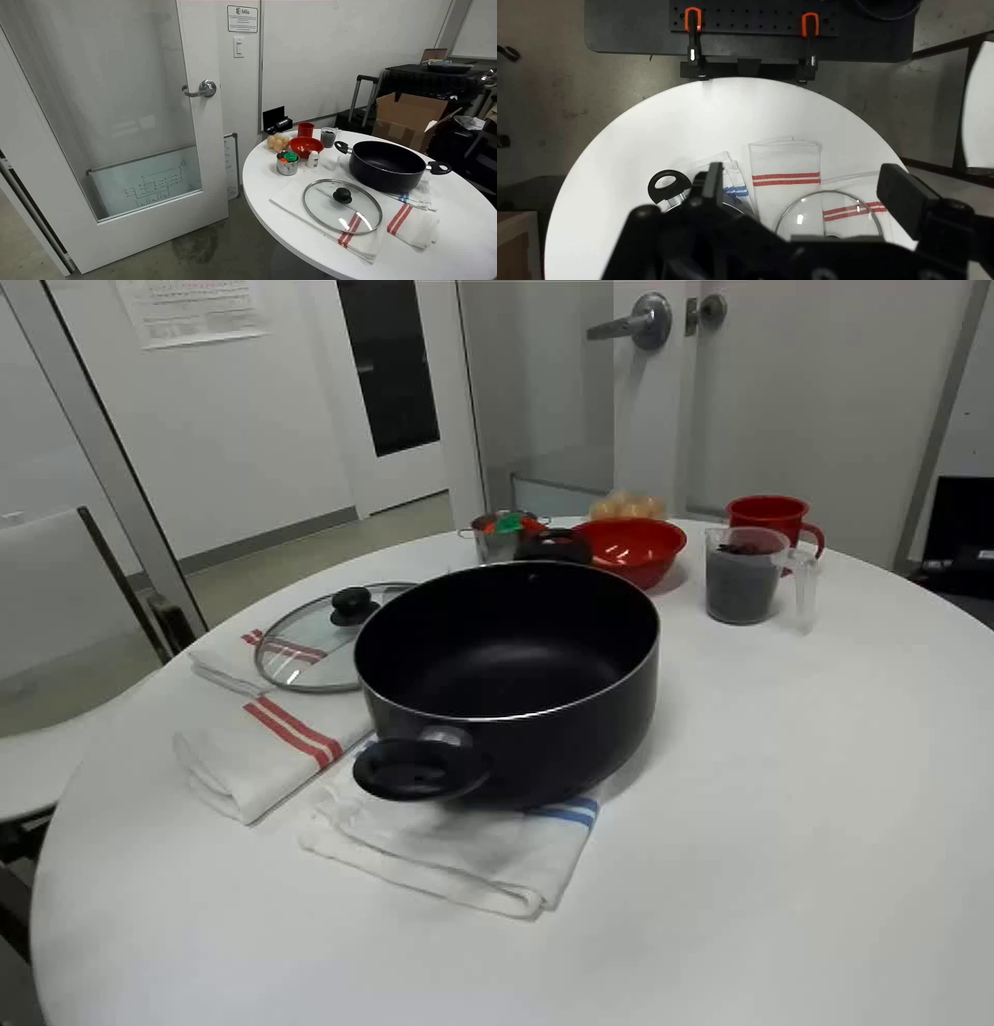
the dark clamped bench near (749, 42) distance from the spot at pixel (725, 110) = 15.5 centimetres
the spot at pixel (550, 231) distance from the spot at pixel (842, 247) = 78.5 centimetres
the spot at pixel (808, 64) distance from the spot at pixel (572, 87) = 123.8 centimetres
the spot at pixel (616, 134) distance from the spot at pixel (518, 42) = 114.3 centimetres
viewer distance to the dark clamped bench near (749, 42) = 61.3 centimetres
